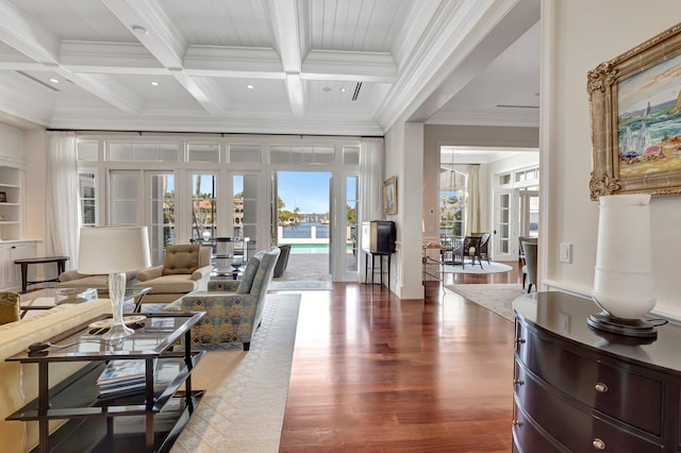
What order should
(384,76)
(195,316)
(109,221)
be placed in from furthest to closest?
(109,221)
(384,76)
(195,316)

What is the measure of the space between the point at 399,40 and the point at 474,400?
12.5 ft

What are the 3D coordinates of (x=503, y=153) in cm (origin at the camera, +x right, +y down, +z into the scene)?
(499, -223, 1037)

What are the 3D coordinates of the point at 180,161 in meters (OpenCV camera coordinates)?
(-3.19, -1.30, 6.75)

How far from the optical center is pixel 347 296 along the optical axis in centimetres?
573

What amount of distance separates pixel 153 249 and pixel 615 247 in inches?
293

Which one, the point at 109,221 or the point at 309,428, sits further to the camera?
the point at 109,221

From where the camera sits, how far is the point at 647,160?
1435 millimetres

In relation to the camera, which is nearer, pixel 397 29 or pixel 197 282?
pixel 397 29

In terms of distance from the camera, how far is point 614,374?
3.22 feet

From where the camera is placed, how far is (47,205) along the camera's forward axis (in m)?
6.36

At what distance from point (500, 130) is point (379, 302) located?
159 inches

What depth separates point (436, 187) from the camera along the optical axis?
6582mm

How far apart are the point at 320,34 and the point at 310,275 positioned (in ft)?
16.3

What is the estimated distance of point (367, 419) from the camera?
2.27 meters

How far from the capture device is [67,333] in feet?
6.52

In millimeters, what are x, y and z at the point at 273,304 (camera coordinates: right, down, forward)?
(-1002, 1178, 5113)

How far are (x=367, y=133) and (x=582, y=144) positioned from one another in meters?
5.31

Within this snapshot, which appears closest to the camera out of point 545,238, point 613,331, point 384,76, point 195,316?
point 613,331

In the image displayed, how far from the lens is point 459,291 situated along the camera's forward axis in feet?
20.1

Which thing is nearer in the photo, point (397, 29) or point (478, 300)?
point (397, 29)

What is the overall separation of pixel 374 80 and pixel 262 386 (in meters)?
3.96

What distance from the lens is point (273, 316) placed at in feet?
14.9
